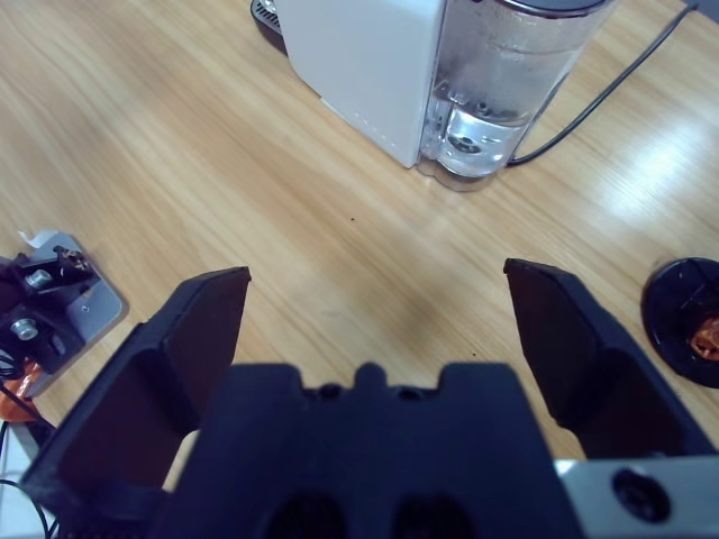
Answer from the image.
excess range of point x=216, y=90 relative to point x=440, y=236 (m): 0.052
excess range of point x=20, y=84 relative to point x=52, y=293 (m): 0.103
excess range of point x=143, y=40 relative to point x=346, y=168 (m): 0.054
point x=397, y=298 z-depth (m): 0.289
straight-line distance point x=346, y=168 to point x=143, y=40 (m): 0.301
real distance point x=440, y=236 to point x=52, y=293 (m): 0.329
